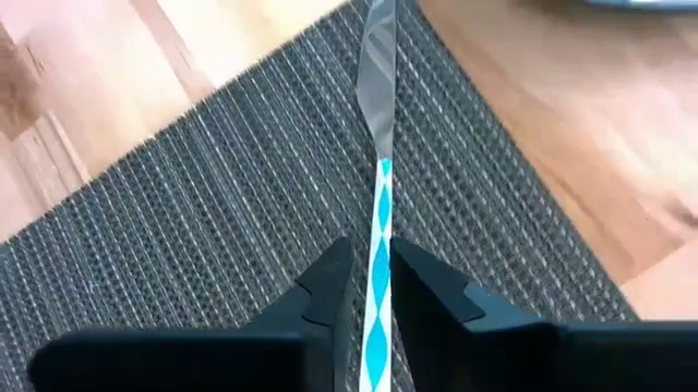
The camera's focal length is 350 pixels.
Relative to the camera, the knife @ (380, 207) sits at a depth of 0.171 m.
Measured in 3D, the distance from the knife @ (380, 207) to the surface at (593, 94) is 0.109 m.
Between the surface at (362, 255) and the surface at (61, 298), the one more in the foreground is the surface at (362, 255).
Out of the surface at (588, 173) and the surface at (119, 318), closest to the camera is the surface at (588, 173).
Relative to the camera, the surface at (593, 94) sits at a depth of 0.159 m.
The distance separating the surface at (172, 29) and the surface at (588, 173) is roughly 0.229 m.
